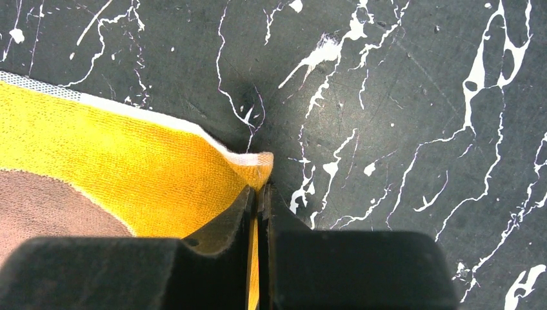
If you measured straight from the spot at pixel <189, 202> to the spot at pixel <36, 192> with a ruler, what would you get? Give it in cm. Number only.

8.1

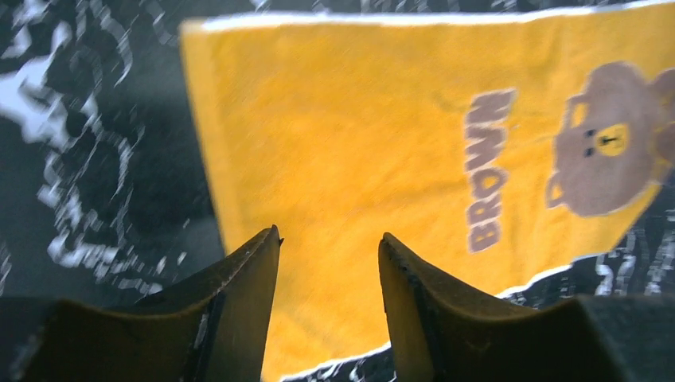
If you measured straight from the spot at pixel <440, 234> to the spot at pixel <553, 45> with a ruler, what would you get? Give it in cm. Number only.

18.4

